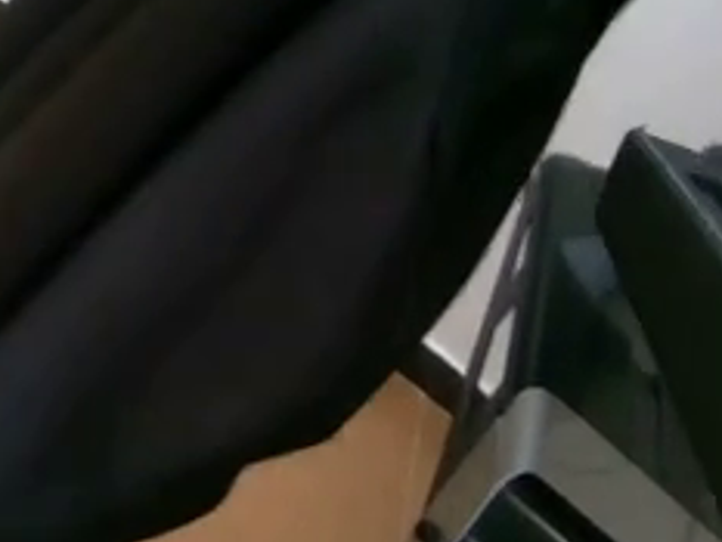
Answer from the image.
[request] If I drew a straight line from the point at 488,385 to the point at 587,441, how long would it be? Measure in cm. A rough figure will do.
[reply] It comes to 5 cm.
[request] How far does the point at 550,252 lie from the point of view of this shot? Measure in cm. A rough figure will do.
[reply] 55 cm, roughly.
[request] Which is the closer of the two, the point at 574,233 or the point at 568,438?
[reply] The point at 568,438 is closest.
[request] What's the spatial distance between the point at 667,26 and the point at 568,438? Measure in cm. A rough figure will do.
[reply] I'd say 98 cm.
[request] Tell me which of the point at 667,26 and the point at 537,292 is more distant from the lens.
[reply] The point at 667,26 is more distant.
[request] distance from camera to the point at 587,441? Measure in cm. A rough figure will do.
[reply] About 47 cm from the camera.
